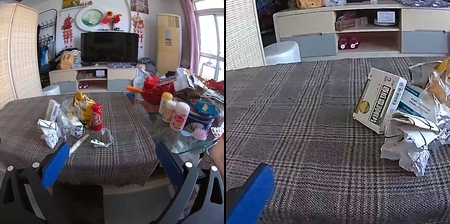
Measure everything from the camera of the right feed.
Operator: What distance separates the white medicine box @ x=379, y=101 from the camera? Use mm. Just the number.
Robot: 371
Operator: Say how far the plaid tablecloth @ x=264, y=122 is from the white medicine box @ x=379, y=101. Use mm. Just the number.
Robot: 234
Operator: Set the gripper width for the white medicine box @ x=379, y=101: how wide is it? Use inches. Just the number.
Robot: 2.6
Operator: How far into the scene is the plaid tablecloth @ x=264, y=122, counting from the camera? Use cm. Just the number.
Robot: 41.3
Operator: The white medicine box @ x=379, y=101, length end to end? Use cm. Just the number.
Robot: 10.0
